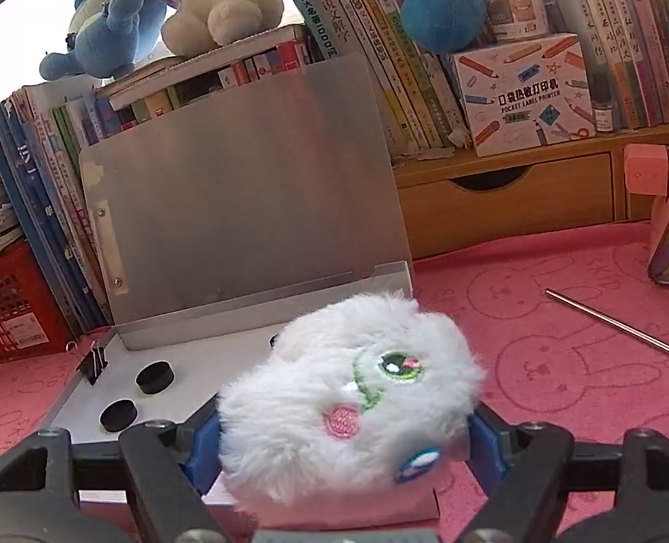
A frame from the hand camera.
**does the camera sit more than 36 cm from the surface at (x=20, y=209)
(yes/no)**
Yes.

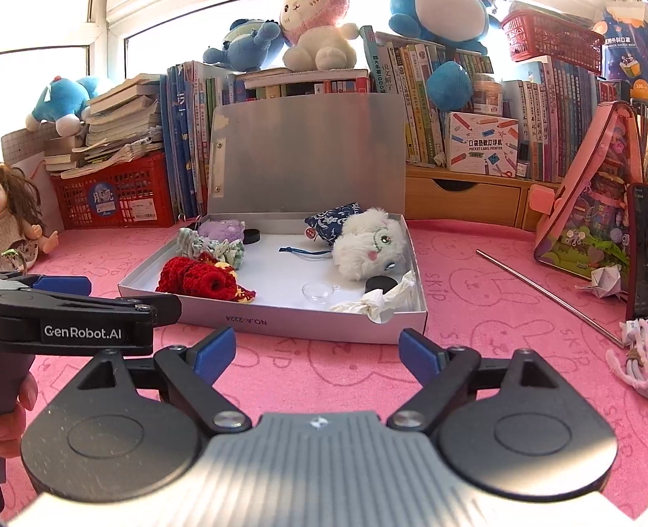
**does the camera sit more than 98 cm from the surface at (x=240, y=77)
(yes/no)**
No.

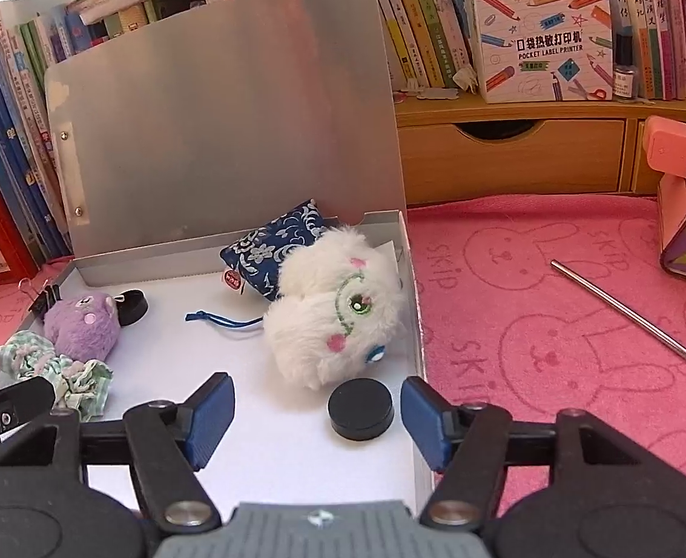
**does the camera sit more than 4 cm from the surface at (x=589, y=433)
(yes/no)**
Yes.

